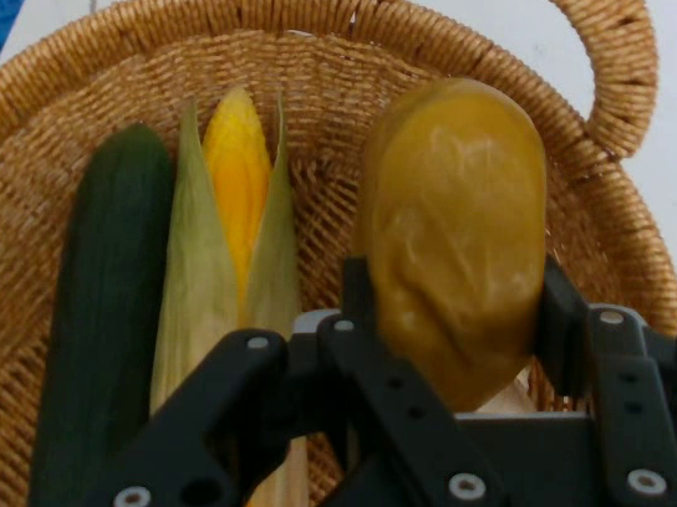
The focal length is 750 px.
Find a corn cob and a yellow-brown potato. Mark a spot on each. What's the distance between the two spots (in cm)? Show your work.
Corn cob: pixel (233, 239), depth ≈ 24.9 cm
Yellow-brown potato: pixel (456, 225), depth ≈ 16.7 cm
Difference across the image ≈ 6.0 cm
Depth difference = 24.9 - 16.7 = 8.2 cm
Total distance = sqrt(difference across the image^2 + depth difference^2) = sqrt(6.0^2 + 8.2^2) = 10.2 cm
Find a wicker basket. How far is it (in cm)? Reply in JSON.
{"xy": [39, 50], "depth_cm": 25.9}
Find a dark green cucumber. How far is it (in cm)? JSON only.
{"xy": [100, 313], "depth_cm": 25.6}
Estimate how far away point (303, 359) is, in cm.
14.9
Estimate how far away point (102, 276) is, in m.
0.260
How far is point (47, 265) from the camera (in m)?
0.296
